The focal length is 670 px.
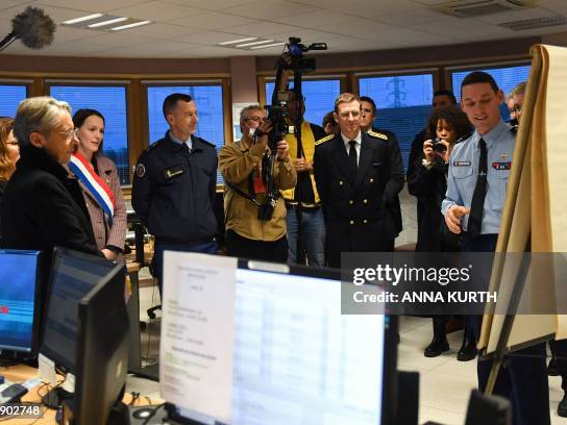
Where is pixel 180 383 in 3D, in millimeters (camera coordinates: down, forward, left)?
(352, 1371, 211)

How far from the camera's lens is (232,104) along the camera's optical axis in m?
8.84

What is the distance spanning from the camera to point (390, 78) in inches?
353

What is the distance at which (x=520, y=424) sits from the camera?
2348mm

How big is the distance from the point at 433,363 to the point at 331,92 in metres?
5.69

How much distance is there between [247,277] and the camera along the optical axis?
1.27 meters

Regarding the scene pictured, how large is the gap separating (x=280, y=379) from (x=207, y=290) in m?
0.24

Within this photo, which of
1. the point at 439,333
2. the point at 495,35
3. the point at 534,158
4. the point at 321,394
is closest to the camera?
the point at 321,394

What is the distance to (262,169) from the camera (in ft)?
13.0

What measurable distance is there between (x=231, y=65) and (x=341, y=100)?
4907 millimetres

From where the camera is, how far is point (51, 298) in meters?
1.86

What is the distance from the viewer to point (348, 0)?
594 cm

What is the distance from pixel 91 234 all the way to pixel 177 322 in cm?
110

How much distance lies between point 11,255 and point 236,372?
109cm

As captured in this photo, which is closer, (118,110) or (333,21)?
(333,21)

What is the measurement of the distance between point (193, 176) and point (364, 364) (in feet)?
9.60

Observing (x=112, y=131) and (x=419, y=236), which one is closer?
(x=419, y=236)

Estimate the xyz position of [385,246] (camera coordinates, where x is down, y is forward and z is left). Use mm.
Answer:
(214, 4207, -641)

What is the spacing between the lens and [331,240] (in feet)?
13.6

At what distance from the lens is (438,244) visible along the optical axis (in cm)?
421

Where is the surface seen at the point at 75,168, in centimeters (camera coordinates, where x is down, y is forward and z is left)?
(-24, 357, 111)

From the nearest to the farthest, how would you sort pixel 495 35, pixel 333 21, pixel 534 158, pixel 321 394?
pixel 321 394, pixel 534 158, pixel 333 21, pixel 495 35
